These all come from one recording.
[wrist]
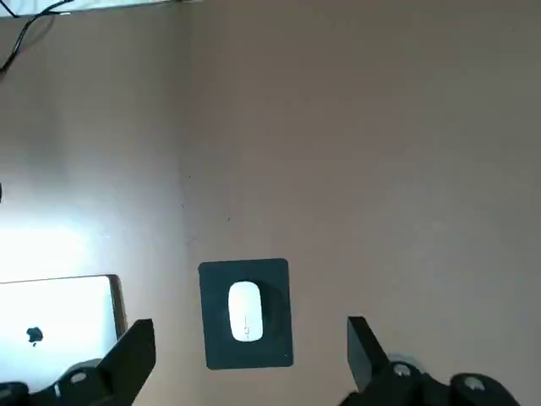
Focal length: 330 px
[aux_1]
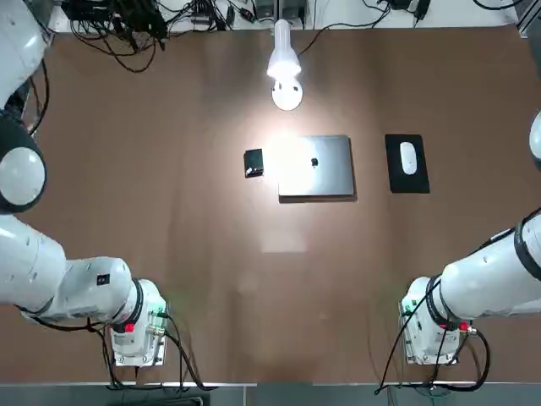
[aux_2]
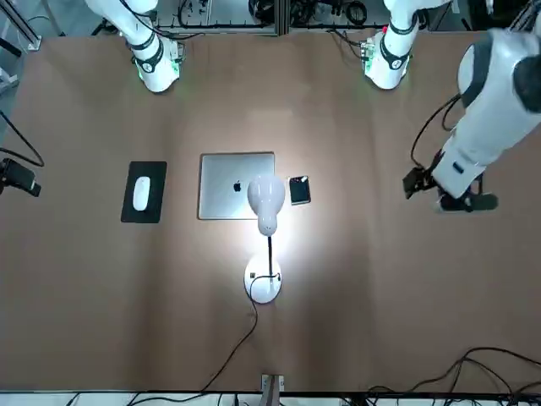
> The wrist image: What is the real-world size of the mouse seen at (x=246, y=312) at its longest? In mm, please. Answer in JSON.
{"estimate_mm": 108}
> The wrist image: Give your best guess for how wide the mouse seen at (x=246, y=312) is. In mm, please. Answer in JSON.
{"estimate_mm": 59}
